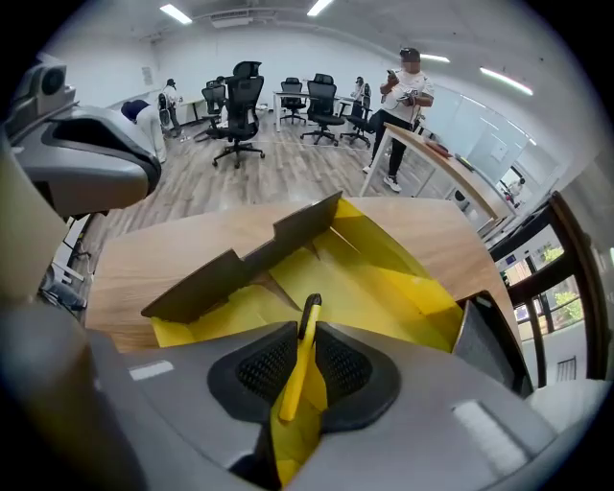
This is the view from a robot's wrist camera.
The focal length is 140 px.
Give a pixel on the box, and its distance along the optical axis in m.
Answer: (384,289), 0.152 m
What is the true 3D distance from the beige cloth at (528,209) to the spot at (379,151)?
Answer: I can't see the beige cloth here.
